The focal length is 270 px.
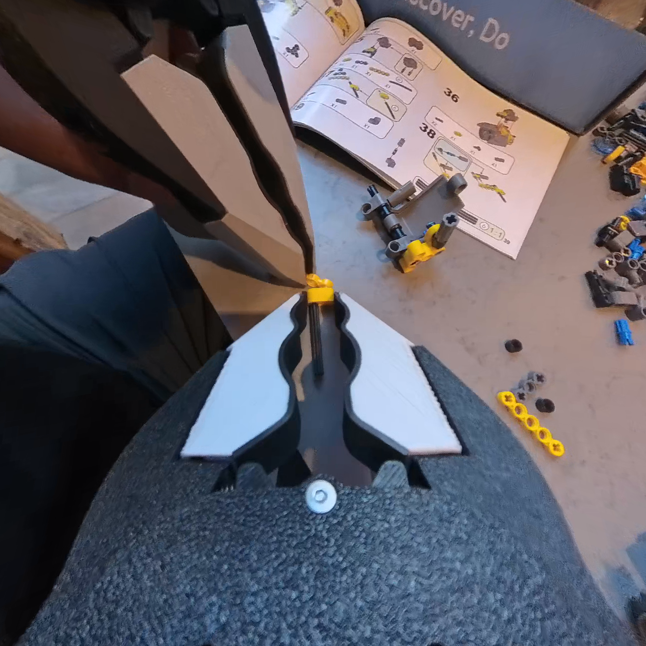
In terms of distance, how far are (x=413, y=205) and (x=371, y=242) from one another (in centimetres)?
3.5

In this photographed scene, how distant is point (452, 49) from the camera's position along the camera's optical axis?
20.4 centimetres

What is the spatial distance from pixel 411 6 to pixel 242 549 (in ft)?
1.042

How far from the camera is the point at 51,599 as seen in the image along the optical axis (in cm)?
4.3

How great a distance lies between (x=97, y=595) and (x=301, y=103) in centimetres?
23.7

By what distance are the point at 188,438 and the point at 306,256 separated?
0.338 feet

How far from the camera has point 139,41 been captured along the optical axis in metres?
0.073

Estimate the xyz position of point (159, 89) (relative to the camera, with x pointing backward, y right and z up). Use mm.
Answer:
(-76, -46, 65)

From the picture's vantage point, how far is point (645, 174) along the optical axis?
0.196 metres

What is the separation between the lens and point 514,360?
0.155 metres

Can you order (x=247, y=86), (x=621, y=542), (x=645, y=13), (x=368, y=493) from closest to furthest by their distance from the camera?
(x=368, y=493) → (x=247, y=86) → (x=621, y=542) → (x=645, y=13)

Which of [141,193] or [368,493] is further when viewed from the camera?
[141,193]

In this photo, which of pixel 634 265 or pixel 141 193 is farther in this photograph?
pixel 634 265

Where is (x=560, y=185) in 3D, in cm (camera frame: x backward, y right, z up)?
(-19.3, 16.9, 9.8)

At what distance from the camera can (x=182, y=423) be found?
0.069m

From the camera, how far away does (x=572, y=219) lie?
0.185m

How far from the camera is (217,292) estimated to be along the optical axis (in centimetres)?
15.3
